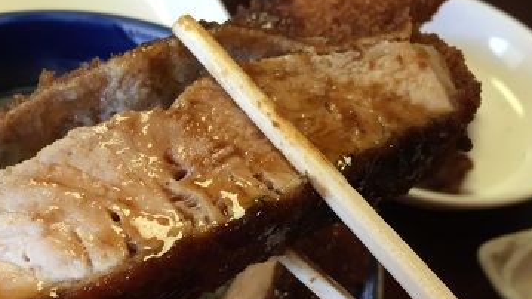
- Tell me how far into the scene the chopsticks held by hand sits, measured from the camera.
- Roughly 30.9cm
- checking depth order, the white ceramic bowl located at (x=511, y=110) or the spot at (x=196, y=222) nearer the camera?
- The spot at (x=196, y=222)
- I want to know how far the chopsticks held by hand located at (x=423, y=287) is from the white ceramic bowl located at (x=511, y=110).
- Roughly 26.1cm
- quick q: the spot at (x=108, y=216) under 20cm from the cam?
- No
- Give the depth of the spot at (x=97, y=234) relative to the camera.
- Roughly 31.6cm
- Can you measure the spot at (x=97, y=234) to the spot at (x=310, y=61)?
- Roughly 7.7cm
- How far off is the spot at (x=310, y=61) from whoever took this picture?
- Roughly 34.5cm
